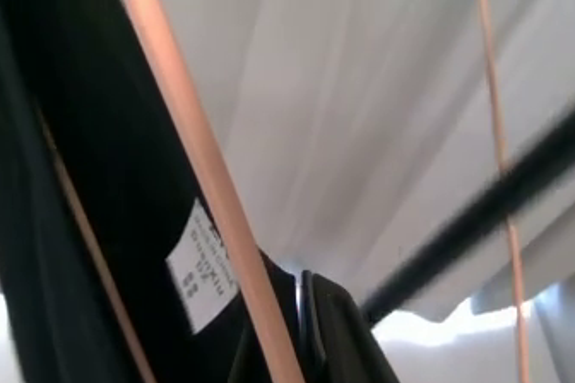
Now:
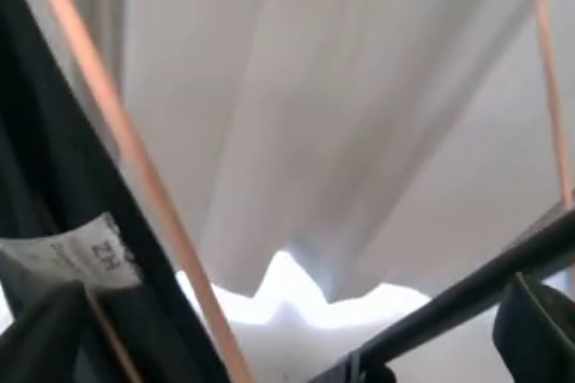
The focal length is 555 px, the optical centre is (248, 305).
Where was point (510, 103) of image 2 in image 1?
[490, 119]
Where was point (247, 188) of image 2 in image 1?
[243, 200]
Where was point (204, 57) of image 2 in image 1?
[201, 72]
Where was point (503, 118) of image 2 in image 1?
[485, 134]
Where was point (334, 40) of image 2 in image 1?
[321, 58]
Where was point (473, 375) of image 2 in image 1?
out of view
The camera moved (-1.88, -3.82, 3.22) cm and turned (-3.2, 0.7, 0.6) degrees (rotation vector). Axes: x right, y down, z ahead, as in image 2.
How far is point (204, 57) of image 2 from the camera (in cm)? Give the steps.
Same point in image 1: (201, 72)
Lens distortion: small
Without the rotation = (201, 72) rotated by (3.2, -0.7, -0.6) degrees = (190, 35)
Shift in y = 35 - 57 = -22 px
Pixels from centre = 35 - 305 = -270 px
Depth = (focal length * move down - pixels from centre * move ahead) / shift = (555 * (-3.82) - (-270) * 3.22) / (-22) = (-2120.1 - (-869.4)) / (-22) = -1250.7 / (-22) = 56.9 cm
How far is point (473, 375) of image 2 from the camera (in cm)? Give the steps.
Same point in image 1: out of view, so can't triangulate
Estimated depth ≈ 127.3 cm
